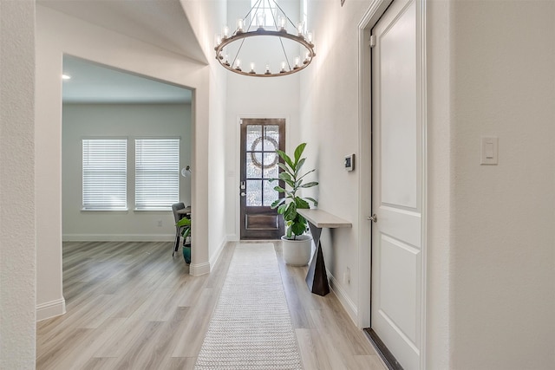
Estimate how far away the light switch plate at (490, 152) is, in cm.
120.8
